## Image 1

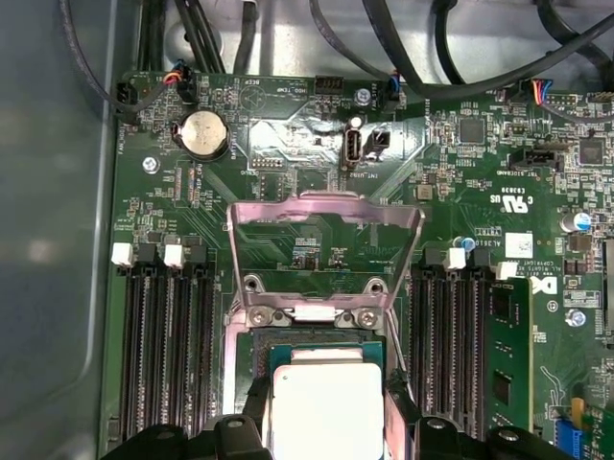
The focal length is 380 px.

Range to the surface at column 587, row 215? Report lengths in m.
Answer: 0.177 metres
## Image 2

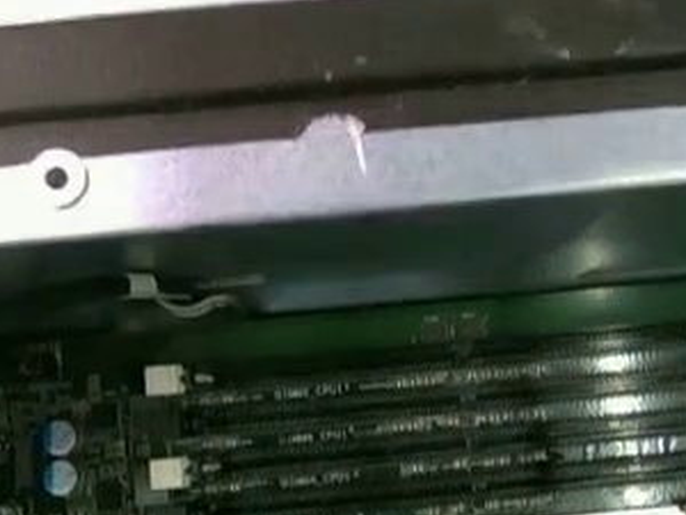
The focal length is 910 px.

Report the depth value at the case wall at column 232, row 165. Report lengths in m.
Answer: 0.075 metres
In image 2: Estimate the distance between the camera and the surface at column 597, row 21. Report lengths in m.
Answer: 0.078 metres
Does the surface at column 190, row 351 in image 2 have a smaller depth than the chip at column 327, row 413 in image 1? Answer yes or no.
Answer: no
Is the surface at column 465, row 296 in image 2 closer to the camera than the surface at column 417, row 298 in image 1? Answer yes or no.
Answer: no
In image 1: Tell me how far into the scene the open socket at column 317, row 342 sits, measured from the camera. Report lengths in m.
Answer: 0.156 metres
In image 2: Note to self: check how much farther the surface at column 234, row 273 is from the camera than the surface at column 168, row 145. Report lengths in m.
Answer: 0.110 metres
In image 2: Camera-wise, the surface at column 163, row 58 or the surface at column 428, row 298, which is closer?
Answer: the surface at column 163, row 58
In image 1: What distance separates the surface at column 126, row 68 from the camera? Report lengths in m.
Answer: 0.179 metres
